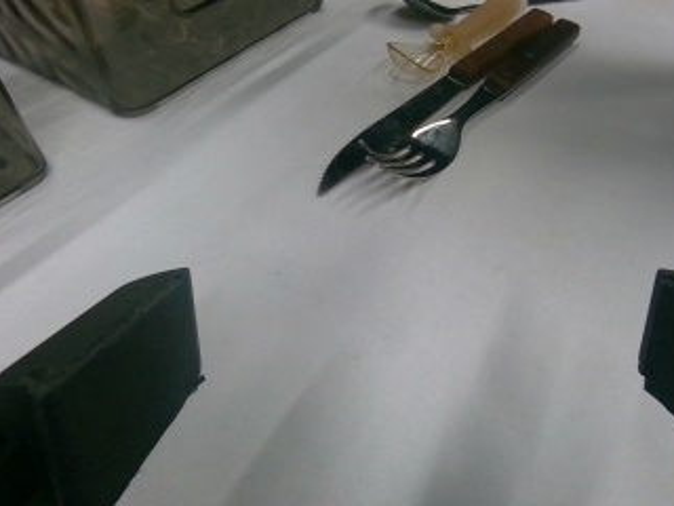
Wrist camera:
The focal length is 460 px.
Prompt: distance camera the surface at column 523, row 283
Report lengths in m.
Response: 0.157m.

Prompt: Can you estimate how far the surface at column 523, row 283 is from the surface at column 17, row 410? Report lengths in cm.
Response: 14.4cm.

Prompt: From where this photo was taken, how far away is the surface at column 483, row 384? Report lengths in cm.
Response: 13.4cm.

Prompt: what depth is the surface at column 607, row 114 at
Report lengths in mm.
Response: 224mm.

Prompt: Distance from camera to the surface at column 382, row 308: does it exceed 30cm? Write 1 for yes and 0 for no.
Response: 0

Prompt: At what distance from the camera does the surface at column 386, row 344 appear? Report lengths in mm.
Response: 141mm.

